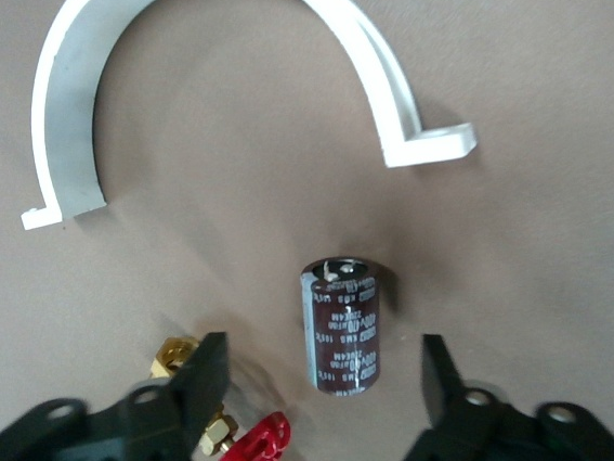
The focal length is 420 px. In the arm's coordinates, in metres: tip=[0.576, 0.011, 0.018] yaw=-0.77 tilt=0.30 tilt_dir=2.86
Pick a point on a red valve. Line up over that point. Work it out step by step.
Red valve: pixel (268, 438)
Going straight down, the gripper lands at: (323, 364)
Offset right in the picture ≈ -0.029 m
Offset up in the picture ≈ -0.043 m
Picture right, in the arm's axes = (cos(yaw), sin(yaw)) = (cos(-0.77), sin(-0.77)) = (0.718, -0.696)
Picture up, in the arm's axes = (-sin(yaw), cos(yaw)) = (0.696, 0.718)
Move = offset right × picture right + offset up × picture up = -0.029 × (0.718, -0.696) + (-0.043) × (0.696, 0.718) = (-0.051, -0.011) m
Target = tip + move = (0.576, 0.011) + (-0.051, -0.011) = (0.525, 0.000) m
Length of the move = √((-0.051)² + (-0.011)²) = 0.052 m
Lined up before moving (within 0.02 m)? 0.052 ≥ 0.02, so no
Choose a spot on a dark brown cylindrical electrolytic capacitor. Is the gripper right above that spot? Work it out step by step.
Dark brown cylindrical electrolytic capacitor: pixel (340, 284)
Going straight down, the gripper lands at: (323, 364)
Offset right in the picture ≈ 0.007 m
Offset up in the picture ≈ 0.035 m
Picture right, in the arm's axes = (cos(yaw), sin(yaw)) = (cos(-0.77), sin(-0.77)) = (0.718, -0.696)
Picture up, in the arm's axes = (-sin(yaw), cos(yaw)) = (0.696, 0.718)
Move = offset right × picture right + offset up × picture up = 0.007 × (0.718, -0.696) + 0.035 × (0.696, 0.718) = (0.029, 0.020) m
Target = tip + move = (0.576, 0.011) + (0.029, 0.020) = (0.605, 0.031) m
Length of the move = √(0.029² + 0.020²) = 0.035 m
Lined up (within 0.02 m)? 0.035 ≥ 0.02, so no
